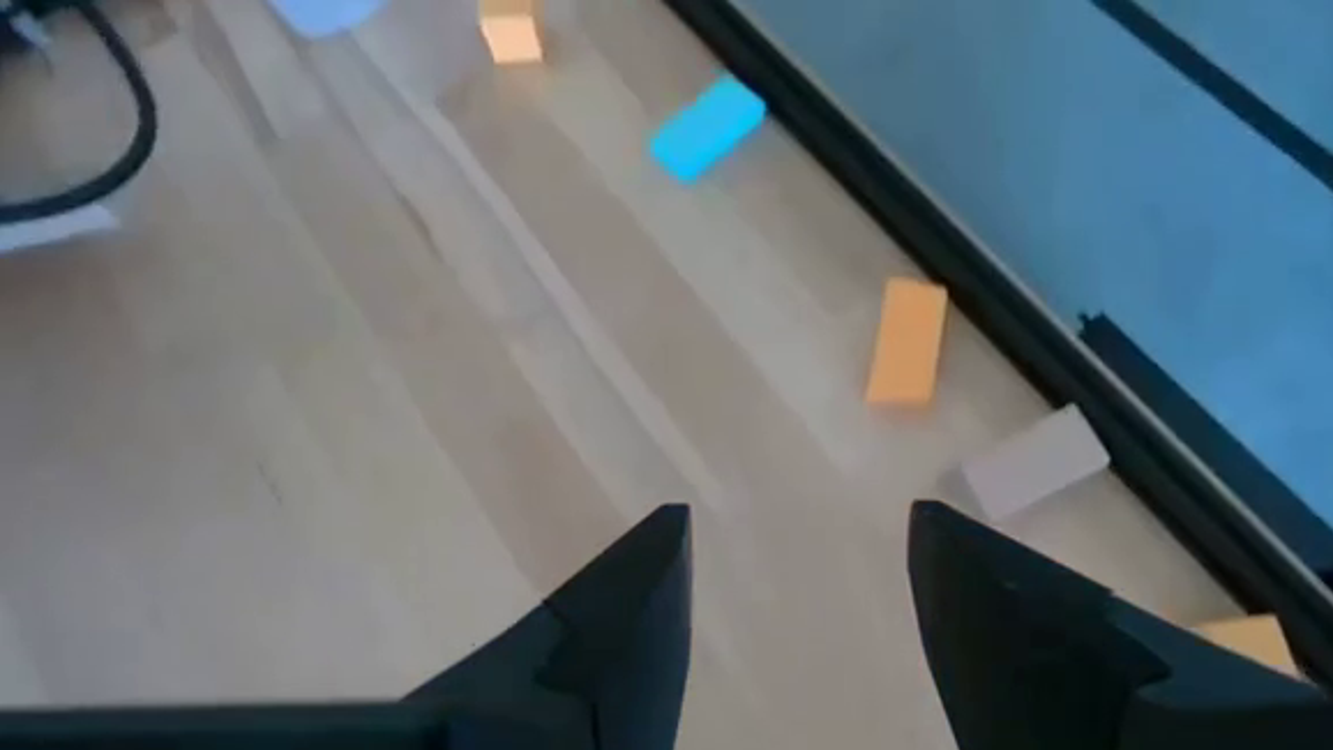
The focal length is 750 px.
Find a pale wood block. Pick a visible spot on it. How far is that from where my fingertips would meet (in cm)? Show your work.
Where the fingertips would meet: at (801, 541), depth ≈ 10.9 cm
Pale wood block: at (1034, 462), depth ≈ 31.9 cm
Forward = object depth - fingertip depth = 31.9 - 10.9 = 21.0 cm
Right of the fingertips ≈ 12.0 cm
Down from the fingertips ≈ 0.3 cm
Total distance = √(forward² + right² + down²) = √(21.0² + 12.0² + 0.3²) = 24.2 cm
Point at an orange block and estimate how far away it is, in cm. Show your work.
Pixel: (907, 342)
Opposite edges: (878, 339), (941, 350)
Size in pixels = √((941 - 878)² + (350 - 339)²) = 64 px
Physical size ≈ 3.0 cm
Depth = focal length · physical size / size in pixels = 750 · 3.0 / 64 = 35.2 cm
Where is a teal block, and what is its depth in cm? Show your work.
Pixel: (704, 128)
Opposite edges: (662, 168), (751, 91)
Size in pixels = √((751 - 662)² + (168 - 91)²) = 118 px
Physical size ≈ 6.6 cm
Depth = focal length · physical size / size in pixels = 750 · 6.6 / 118 = 41.9 cm
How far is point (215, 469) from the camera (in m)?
0.349
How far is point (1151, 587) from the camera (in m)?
0.328
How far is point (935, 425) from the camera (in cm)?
35.5
